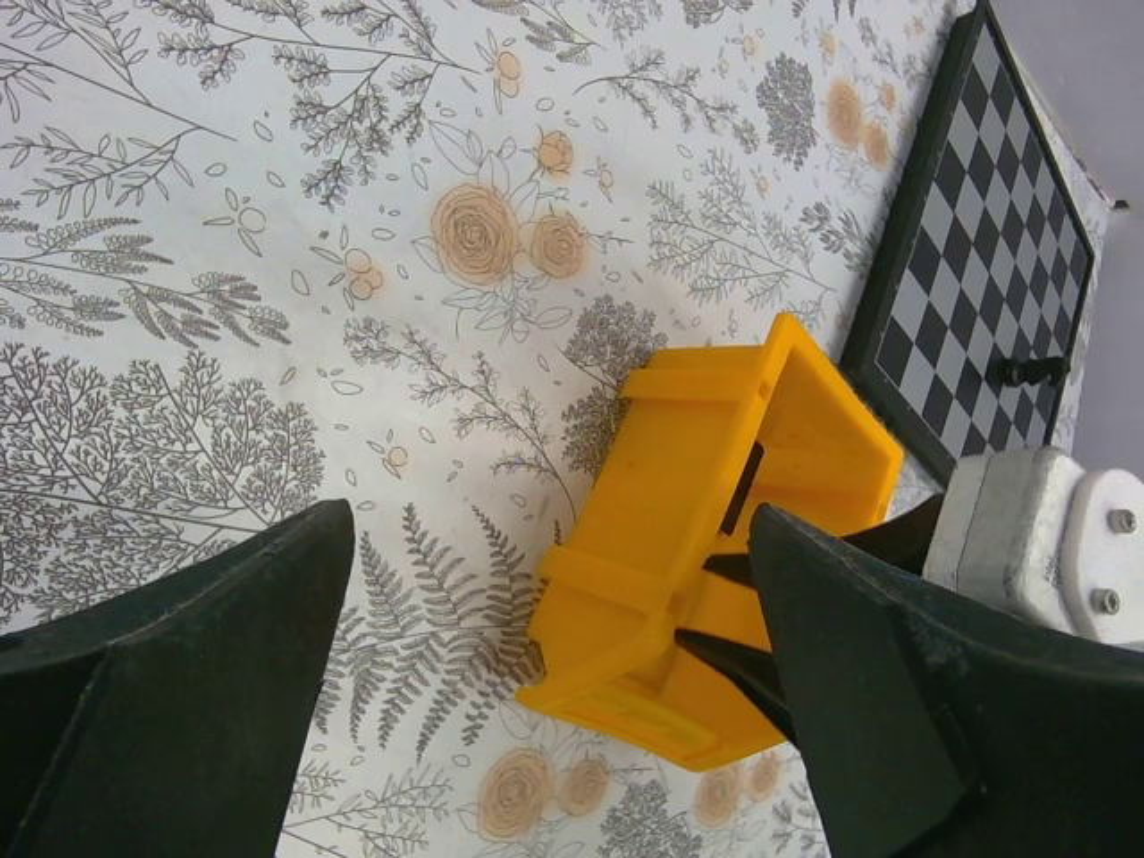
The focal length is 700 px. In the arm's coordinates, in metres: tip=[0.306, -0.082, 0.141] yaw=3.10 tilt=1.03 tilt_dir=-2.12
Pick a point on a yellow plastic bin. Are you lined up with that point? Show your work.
Yellow plastic bin: pixel (630, 581)
Where the gripper would land if it went straight down: (328, 478)
Offset right in the image ≈ 0.093 m
Offset up in the image ≈ -0.038 m
Image right, in the arm's axes = (cos(yaw), sin(yaw)) = (cos(3.10), sin(3.10)) = (-0.999, 0.042)
Image up, in the arm's axes = (-sin(yaw), cos(yaw)) = (-0.042, -0.999)
Move = offset right × image right + offset up × image up = 0.093 × (-0.999, 0.042) + (-0.038) × (-0.042, -0.999) = (-0.091, 0.042) m
Goal = tip + move = (0.306, -0.082) + (-0.091, 0.042) = (0.215, -0.040) m
Length of the move = √((-0.091)² + 0.042²) = 0.100 m
Lined up (within 0.02 m)? 0.100 ≥ 0.02, so no
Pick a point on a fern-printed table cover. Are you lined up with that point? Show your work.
Fern-printed table cover: pixel (360, 251)
Where the gripper would land if it went straight down: (328, 478)
Offset right in the image ≈ 0.010 m
Offset up in the image ≈ 0.080 m
Image right, in the arm's axes = (cos(yaw), sin(yaw)) = (cos(3.10), sin(3.10)) = (-0.999, 0.042)
Image up, in the arm's axes = (-sin(yaw), cos(yaw)) = (-0.042, -0.999)
Move = offset right × image right + offset up × image up = 0.010 × (-0.999, 0.042) + 0.080 × (-0.042, -0.999) = (-0.013, -0.080) m
Goal = tip + move = (0.306, -0.082) + (-0.013, -0.080) = (0.293, -0.162) m
Length of the move = √((-0.013)² + (-0.080)²) = 0.081 m
Lined up (within 0.02 m)? 0.081 ≥ 0.02, so no
